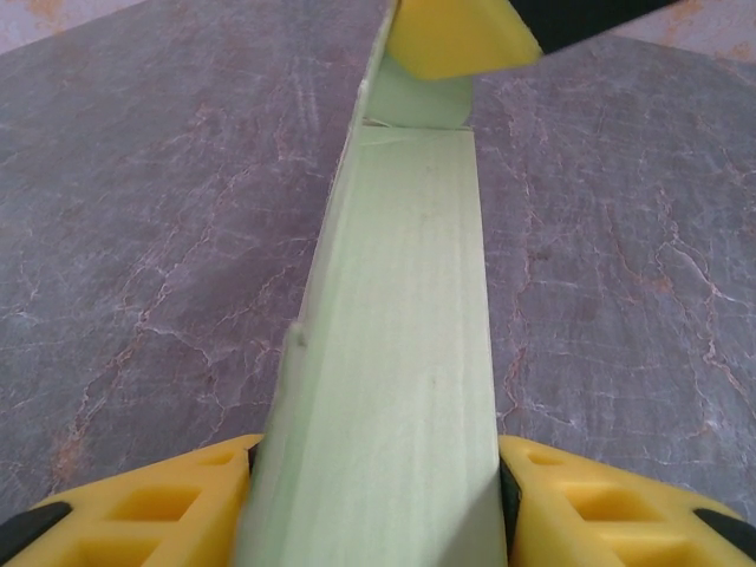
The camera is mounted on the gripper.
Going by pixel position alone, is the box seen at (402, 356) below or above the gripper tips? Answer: above
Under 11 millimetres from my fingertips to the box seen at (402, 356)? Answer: no
